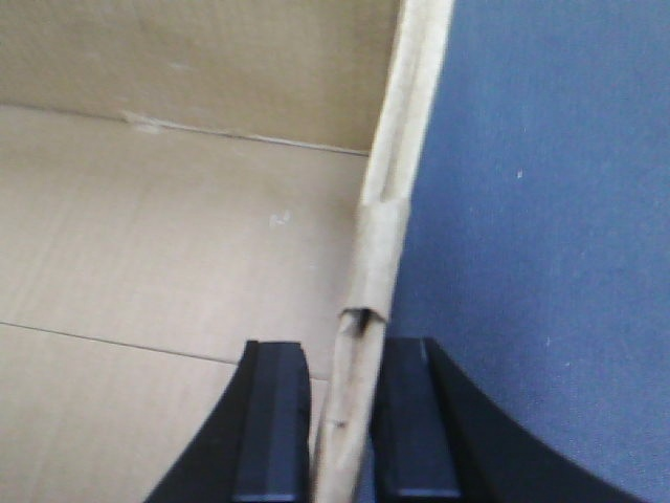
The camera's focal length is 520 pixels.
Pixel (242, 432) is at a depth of 82 mm.
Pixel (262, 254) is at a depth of 306 mm.
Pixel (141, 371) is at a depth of 283 mm.
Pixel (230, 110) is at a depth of 303 mm.
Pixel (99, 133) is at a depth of 344 mm.
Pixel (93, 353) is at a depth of 289 mm.
